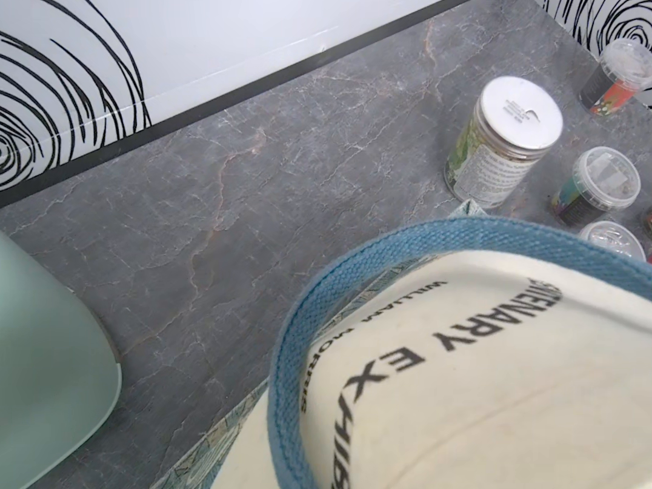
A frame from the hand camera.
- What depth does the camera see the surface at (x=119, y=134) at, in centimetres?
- 46.4cm
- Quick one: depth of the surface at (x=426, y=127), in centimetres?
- 50.1cm
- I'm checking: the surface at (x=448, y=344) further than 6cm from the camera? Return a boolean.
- true
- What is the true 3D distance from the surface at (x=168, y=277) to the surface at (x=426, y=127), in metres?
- 0.331m
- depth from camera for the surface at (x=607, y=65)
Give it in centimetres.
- 50.3cm
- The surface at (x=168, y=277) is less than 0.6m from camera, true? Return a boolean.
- true
